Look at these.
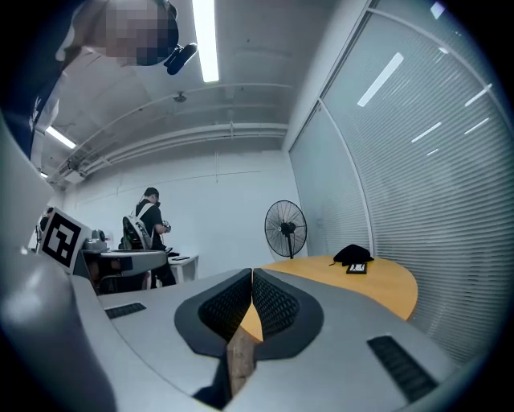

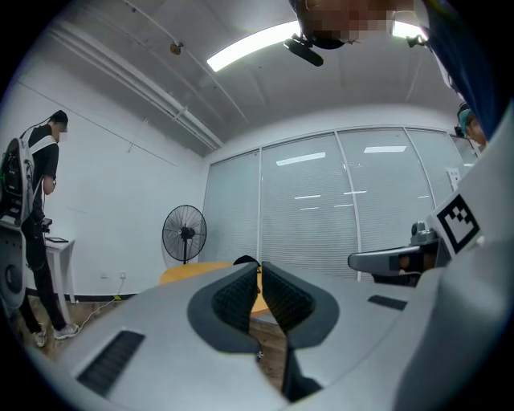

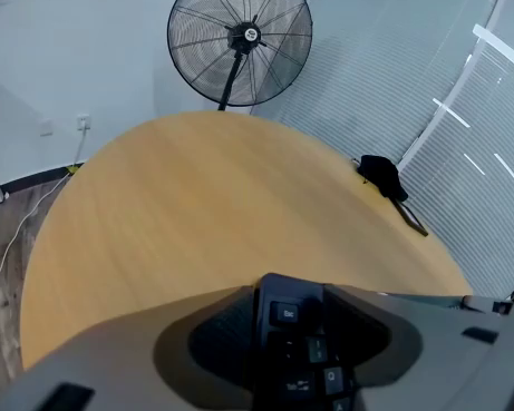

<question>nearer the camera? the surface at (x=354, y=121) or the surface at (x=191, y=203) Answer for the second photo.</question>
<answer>surface at (x=354, y=121)</answer>
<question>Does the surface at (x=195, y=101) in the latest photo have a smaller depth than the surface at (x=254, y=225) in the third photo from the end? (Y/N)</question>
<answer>Y.</answer>
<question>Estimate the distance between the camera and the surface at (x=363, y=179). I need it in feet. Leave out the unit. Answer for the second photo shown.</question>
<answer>3</answer>
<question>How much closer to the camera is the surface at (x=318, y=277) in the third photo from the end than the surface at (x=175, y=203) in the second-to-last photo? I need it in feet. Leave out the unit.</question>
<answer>4</answer>
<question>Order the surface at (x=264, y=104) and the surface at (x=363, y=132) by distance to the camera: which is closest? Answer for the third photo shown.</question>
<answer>surface at (x=363, y=132)</answer>
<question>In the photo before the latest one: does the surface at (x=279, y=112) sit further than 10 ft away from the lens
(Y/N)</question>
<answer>N.</answer>
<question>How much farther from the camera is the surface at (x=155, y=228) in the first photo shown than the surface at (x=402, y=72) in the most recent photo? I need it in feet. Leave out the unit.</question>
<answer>2</answer>
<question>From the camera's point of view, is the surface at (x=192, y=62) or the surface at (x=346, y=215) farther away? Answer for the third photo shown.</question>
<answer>surface at (x=192, y=62)</answer>
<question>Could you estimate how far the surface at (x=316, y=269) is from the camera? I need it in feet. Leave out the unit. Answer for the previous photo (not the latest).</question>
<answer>3</answer>
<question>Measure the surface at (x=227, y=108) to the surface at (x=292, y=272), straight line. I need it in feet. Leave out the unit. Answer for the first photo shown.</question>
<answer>9</answer>
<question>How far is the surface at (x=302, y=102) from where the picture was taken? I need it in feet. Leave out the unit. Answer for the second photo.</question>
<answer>5</answer>
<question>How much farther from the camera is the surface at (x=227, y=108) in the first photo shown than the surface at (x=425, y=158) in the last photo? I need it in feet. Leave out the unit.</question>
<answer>4</answer>
